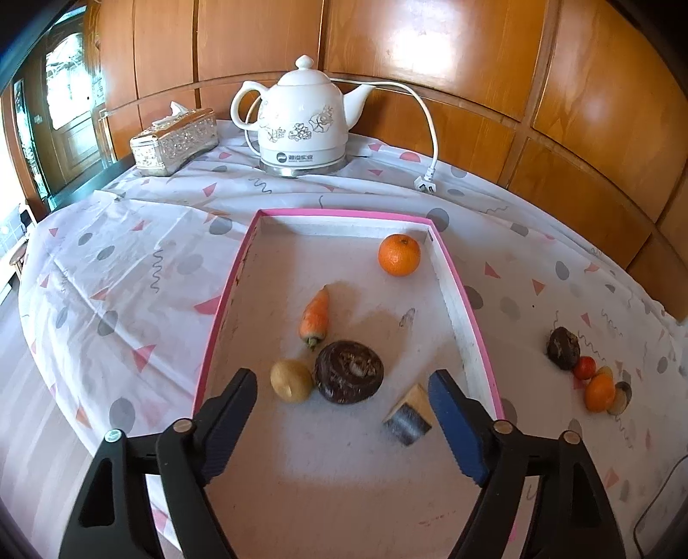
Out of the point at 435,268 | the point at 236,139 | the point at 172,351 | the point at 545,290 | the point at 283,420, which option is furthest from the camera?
the point at 236,139

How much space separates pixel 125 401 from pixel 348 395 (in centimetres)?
17.8

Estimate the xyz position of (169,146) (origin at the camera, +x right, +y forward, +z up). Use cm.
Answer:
(-33.1, 36.3, 29.4)

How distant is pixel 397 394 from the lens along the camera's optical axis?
0.176m

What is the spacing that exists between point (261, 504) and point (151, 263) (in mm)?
267

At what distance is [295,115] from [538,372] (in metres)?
0.435

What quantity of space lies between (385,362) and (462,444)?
121 millimetres

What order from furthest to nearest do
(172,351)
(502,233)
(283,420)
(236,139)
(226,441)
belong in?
(236,139) > (502,233) > (172,351) > (283,420) > (226,441)

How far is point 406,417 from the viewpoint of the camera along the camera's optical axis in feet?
0.452

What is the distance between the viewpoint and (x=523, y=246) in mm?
309

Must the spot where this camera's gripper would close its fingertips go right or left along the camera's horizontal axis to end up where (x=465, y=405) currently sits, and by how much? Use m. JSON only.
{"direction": "right", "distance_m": 0.043}

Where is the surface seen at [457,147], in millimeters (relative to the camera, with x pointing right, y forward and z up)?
(210, 390, 276)

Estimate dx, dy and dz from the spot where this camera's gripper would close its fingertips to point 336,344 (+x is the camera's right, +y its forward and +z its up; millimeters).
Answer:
(-3, 41, 5)

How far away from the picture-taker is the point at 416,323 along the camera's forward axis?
0.217 metres

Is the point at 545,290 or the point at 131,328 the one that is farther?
the point at 545,290

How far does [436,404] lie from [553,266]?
360 millimetres

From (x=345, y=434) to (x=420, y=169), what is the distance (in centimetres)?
43.7

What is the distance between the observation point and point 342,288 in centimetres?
23.4

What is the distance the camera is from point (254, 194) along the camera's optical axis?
0.329 meters

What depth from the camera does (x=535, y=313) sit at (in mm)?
249

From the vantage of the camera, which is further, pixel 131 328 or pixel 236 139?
pixel 236 139

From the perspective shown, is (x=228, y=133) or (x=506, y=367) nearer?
(x=506, y=367)

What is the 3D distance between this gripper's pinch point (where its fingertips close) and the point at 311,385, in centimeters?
4.2

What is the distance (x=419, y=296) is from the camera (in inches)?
9.31

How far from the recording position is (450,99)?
333 millimetres

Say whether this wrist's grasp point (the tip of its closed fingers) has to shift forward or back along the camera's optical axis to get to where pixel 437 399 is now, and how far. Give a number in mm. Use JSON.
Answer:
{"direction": "back", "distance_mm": 33}

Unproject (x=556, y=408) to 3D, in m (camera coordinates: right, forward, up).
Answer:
(0.204, 0.174, -0.104)
